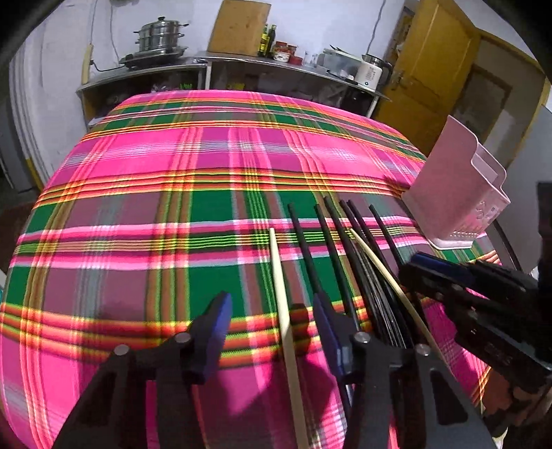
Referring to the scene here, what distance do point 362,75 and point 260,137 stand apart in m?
1.194

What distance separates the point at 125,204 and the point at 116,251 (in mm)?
49

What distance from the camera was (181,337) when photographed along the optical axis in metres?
0.078

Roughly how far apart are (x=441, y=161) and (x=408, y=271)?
16.2cm

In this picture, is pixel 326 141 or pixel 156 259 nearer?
pixel 156 259

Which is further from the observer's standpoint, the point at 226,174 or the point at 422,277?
the point at 226,174

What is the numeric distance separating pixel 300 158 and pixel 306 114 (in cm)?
19.8

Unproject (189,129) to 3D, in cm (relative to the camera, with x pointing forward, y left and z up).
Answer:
(25.3, 11.6, 13.1)

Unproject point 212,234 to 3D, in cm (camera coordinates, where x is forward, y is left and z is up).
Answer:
(15.5, 4.8, -0.7)

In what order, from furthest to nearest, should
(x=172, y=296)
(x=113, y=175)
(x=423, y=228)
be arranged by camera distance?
(x=423, y=228) → (x=113, y=175) → (x=172, y=296)

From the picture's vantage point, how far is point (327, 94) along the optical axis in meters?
1.339

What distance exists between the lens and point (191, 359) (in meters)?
0.069

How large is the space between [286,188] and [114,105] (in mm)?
1324

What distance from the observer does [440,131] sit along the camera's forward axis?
1449 mm

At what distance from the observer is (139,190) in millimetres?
166

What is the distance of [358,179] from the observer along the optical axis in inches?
9.92

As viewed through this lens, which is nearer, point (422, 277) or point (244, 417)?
point (244, 417)

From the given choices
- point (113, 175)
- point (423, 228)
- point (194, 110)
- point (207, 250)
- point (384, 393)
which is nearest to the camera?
point (384, 393)

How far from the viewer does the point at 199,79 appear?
849 mm

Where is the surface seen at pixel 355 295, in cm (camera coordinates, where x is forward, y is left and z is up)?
(14.8, -6.1, -5.3)

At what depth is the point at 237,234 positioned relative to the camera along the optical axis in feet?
0.523

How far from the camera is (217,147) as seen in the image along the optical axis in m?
0.233

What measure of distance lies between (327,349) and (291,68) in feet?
3.954
